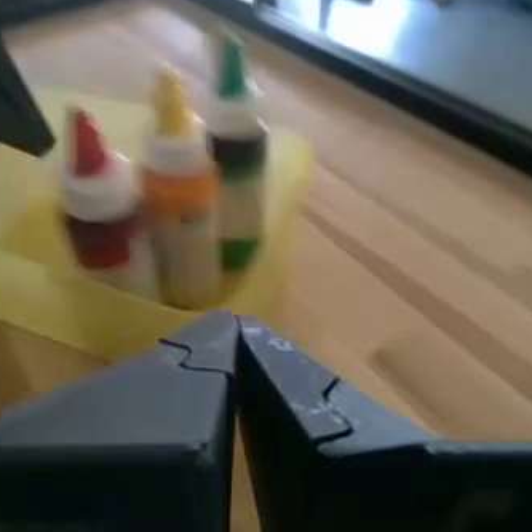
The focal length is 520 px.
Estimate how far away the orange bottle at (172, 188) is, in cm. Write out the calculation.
Physical size ≈ 3.2 cm
Edges: (144, 189), (218, 187)
Apparent size = √((218 − 144)² + (189 − 187)²) = 74 px
Depth = focal length × physical size / apparent size = 520 × 3.2 / 74 = 22.5 cm
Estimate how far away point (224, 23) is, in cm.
53.6
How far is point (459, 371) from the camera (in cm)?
23.0
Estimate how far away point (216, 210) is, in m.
0.240
